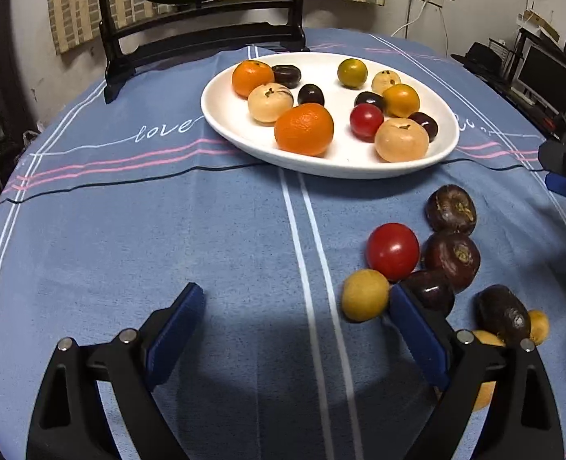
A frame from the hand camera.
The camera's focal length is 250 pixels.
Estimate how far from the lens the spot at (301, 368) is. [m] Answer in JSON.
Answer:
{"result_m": 0.104}
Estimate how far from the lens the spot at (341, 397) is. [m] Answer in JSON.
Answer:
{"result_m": 0.094}
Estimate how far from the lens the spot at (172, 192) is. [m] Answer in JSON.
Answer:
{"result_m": 0.165}
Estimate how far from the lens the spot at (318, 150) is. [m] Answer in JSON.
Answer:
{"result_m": 0.169}
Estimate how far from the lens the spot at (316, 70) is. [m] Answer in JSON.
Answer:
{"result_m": 0.281}
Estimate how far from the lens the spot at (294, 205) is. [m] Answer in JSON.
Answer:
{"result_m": 0.165}
